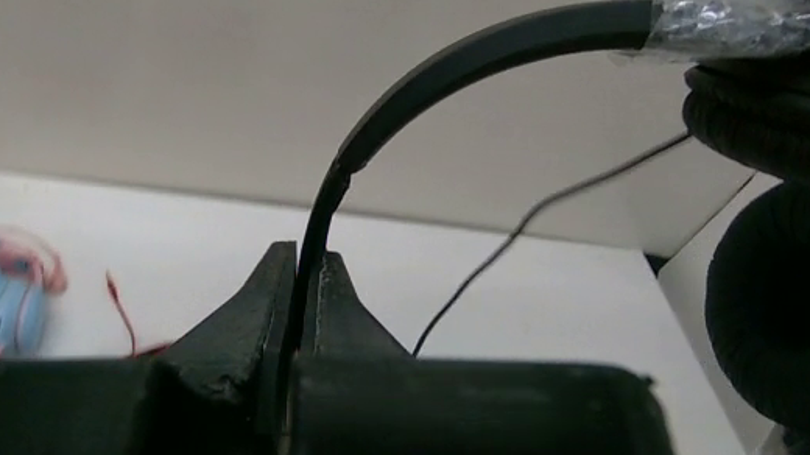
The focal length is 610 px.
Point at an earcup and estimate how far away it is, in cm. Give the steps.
Pixel: (770, 271)
Edges: (767, 192), (767, 416)
Size in pixels = 416 - 192 = 224 px
Actual size ≈ 5.8 cm
Depth = focal length · actual size / size in pixels = 610 · 5.8 / 224 = 15.8 cm
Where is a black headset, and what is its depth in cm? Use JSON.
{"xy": [756, 109], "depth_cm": 12.1}
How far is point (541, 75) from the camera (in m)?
0.733
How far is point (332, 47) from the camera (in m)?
0.688
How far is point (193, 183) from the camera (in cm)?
84.4
